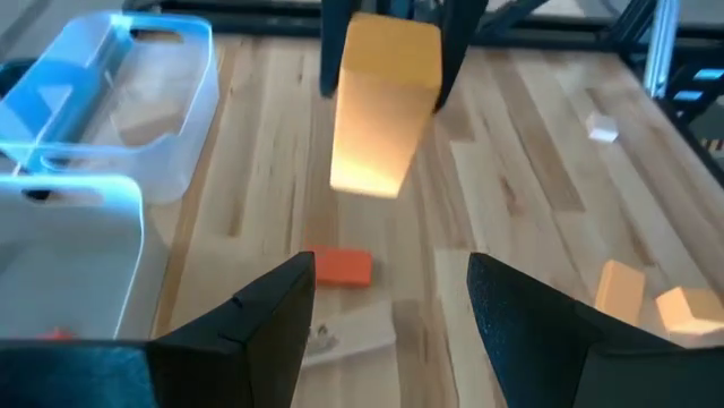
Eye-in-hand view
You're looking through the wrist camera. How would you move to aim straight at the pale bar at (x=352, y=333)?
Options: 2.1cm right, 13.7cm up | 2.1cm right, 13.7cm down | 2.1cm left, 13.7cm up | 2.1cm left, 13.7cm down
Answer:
2.1cm left, 13.7cm down
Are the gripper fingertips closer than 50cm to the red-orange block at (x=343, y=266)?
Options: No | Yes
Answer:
Yes
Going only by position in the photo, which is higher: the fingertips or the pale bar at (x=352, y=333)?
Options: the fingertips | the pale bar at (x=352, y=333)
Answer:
the fingertips
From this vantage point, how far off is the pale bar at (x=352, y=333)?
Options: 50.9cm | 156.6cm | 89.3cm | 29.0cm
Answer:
29.0cm
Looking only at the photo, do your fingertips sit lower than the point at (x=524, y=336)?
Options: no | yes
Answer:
no
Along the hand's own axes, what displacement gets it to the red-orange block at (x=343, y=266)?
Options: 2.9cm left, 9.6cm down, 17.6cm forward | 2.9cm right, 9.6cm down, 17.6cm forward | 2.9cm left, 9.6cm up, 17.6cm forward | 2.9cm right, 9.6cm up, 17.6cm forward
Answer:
2.9cm left, 9.6cm down, 17.6cm forward
